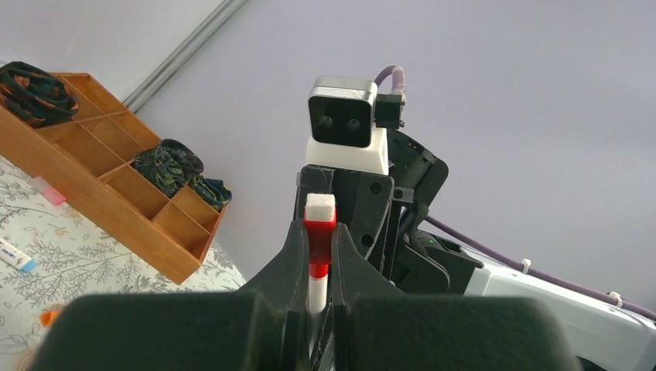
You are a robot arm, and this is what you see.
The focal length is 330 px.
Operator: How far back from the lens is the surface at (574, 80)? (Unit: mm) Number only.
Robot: 606
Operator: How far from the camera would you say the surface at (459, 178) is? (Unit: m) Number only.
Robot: 0.644
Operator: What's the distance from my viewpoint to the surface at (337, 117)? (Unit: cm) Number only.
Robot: 21.4
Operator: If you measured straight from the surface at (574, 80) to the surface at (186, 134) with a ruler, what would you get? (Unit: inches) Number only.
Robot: 31.5
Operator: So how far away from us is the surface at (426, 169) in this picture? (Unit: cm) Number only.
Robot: 29.0
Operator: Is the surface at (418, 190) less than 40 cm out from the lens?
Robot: yes
